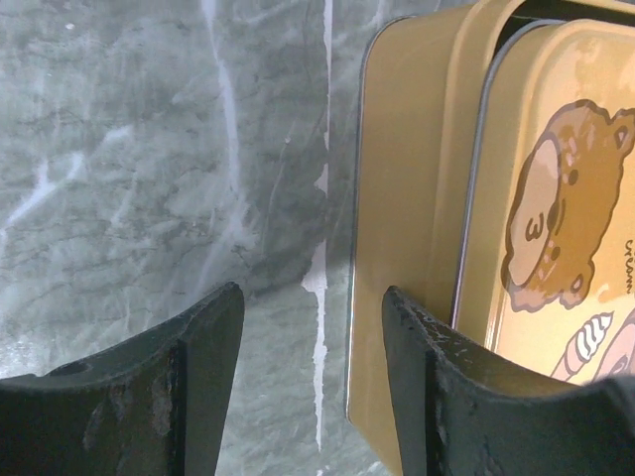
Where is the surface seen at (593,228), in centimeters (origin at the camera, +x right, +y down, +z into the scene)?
(8.3, -0.3, 12.5)

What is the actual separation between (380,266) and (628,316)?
9.4cm

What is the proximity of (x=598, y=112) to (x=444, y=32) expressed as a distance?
0.046m

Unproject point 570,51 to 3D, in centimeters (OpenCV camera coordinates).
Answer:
(5.8, -4.3, 9.6)

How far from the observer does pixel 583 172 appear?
0.373 ft

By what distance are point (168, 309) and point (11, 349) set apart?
0.045 metres

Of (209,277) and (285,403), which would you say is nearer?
(209,277)

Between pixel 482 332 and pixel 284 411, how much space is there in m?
0.099

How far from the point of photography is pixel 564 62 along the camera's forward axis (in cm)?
9.7

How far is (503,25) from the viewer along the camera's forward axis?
0.104 meters

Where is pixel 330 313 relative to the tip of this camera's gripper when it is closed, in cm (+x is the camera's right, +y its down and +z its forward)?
(0.8, 1.3, 2.7)

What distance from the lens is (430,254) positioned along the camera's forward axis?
0.425 feet

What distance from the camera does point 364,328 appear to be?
0.171m

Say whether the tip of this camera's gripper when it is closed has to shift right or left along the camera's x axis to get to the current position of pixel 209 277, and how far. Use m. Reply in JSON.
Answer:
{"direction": "left", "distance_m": 0.035}

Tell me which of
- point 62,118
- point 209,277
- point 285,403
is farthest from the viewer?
point 285,403

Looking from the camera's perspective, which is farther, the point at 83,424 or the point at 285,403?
the point at 285,403

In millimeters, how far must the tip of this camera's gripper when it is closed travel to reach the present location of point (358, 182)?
45

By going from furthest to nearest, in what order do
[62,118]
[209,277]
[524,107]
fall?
[209,277] → [62,118] → [524,107]

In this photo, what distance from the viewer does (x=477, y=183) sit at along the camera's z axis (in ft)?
0.363

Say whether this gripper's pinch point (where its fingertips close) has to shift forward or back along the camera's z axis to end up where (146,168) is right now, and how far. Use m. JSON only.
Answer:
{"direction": "back", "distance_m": 0.019}

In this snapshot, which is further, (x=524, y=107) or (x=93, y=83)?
(x=93, y=83)

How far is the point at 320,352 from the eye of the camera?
180 millimetres

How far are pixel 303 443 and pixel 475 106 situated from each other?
15.7cm

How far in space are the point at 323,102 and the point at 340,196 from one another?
0.035 metres

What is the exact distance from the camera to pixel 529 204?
0.353 feet

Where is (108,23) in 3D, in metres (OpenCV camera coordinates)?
(-0.056, -0.058, 0.116)

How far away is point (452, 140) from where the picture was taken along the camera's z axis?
116 mm
